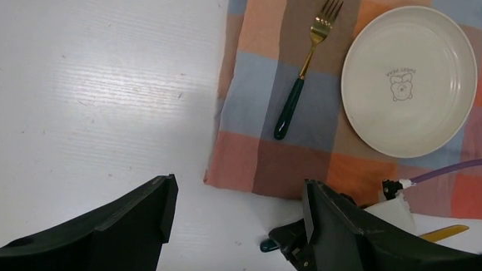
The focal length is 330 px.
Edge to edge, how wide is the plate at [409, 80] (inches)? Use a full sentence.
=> In reality, the plate at [409, 80] is 7.9 in wide.
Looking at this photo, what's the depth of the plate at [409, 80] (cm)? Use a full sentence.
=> The plate at [409, 80] sits 45.1 cm from the camera.
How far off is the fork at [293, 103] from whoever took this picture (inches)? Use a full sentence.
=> Relative to the camera, the fork at [293, 103] sits at a depth of 16.8 in.
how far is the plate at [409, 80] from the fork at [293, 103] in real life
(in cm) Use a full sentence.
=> A string stretched from the fork at [293, 103] to the plate at [409, 80] would measure 17.0 cm.
